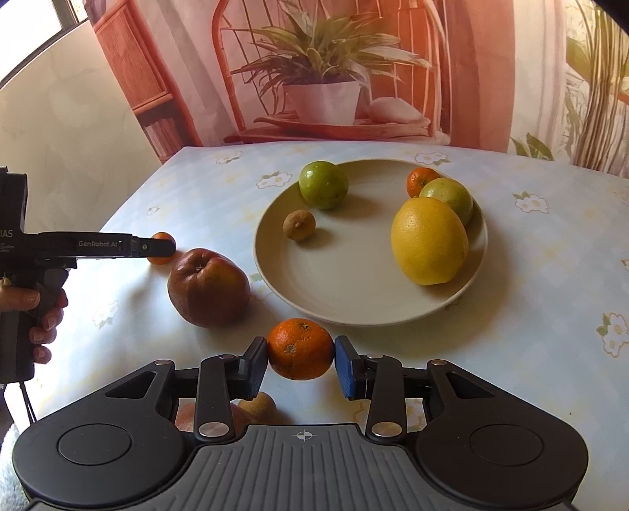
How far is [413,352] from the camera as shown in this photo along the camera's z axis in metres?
0.183

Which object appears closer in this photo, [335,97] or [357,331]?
[357,331]

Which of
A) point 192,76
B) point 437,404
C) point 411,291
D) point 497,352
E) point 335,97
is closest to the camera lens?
point 437,404

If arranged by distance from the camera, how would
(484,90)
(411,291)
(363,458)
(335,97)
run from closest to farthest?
1. (363,458)
2. (411,291)
3. (484,90)
4. (335,97)

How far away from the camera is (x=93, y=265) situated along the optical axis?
0.356 meters

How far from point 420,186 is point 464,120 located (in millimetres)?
271

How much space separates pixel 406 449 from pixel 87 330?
35.2 centimetres

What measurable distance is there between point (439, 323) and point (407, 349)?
31mm

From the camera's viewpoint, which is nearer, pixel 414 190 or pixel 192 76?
pixel 414 190

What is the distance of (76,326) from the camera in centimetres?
28.4

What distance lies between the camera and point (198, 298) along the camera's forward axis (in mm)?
198

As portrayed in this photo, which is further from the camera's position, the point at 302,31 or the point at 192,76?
the point at 192,76

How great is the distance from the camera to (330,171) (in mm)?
261

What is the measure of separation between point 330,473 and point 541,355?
195 millimetres

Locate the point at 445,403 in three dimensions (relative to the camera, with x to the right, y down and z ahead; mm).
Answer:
(36, 32, 63)

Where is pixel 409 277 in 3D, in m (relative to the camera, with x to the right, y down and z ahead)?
(0.076, 0.002, 0.198)

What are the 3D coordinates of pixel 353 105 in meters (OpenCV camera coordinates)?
(0.088, -0.285, 0.431)

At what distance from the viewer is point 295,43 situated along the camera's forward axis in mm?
372

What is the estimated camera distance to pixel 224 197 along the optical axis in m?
0.360

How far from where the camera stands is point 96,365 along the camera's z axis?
23.8 cm

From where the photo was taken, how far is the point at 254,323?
0.750 feet

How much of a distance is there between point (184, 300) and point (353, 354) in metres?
0.138

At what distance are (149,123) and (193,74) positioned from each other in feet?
0.712
